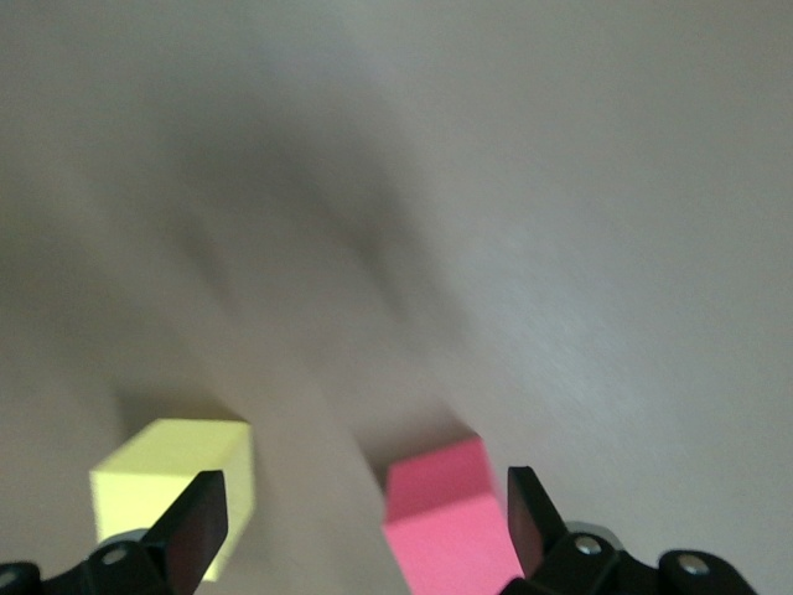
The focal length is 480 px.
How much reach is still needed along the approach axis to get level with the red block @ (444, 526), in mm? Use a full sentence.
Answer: The gripper's remaining advance to be level with the red block @ (444, 526) is 64 mm.
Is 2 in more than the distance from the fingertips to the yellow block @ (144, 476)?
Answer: No.
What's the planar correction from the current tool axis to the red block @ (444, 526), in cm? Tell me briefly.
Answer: Move 3.3 cm to the right and 6.0 cm down.
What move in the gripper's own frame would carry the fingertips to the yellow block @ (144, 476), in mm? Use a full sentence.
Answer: It's 116 mm to the left, 37 mm down and 71 mm forward.
